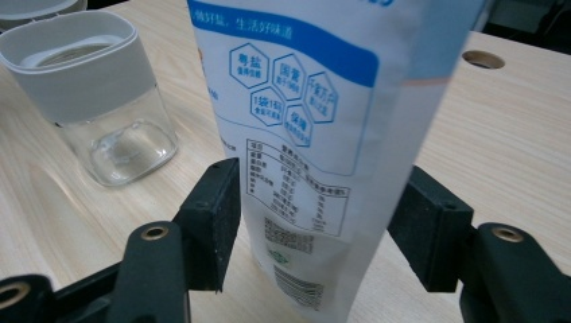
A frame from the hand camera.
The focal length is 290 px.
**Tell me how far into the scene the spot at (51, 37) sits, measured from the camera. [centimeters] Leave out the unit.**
20.5

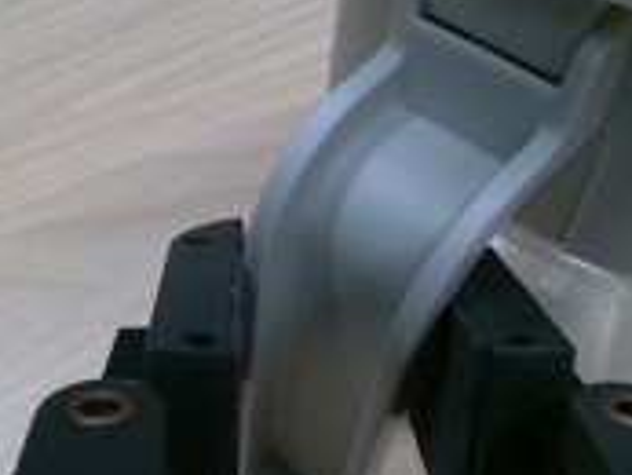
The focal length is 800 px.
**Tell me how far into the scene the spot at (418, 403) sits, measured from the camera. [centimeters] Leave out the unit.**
9.9

